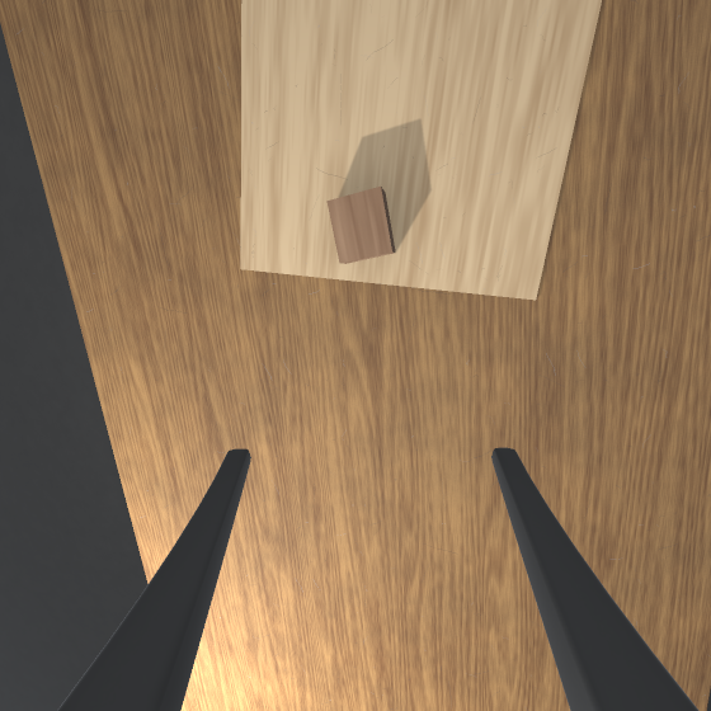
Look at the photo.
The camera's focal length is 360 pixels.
The block @ (361,225) is how far from the camera?
a: 17.0cm
b: 24.5cm

b

depth from camera for pixel (178,432)
a: 35.2cm
b: 23.1cm

a

I want the one farther from the camera, pixel (461,540) or pixel (28,541).
a: pixel (461,540)
b: pixel (28,541)

b

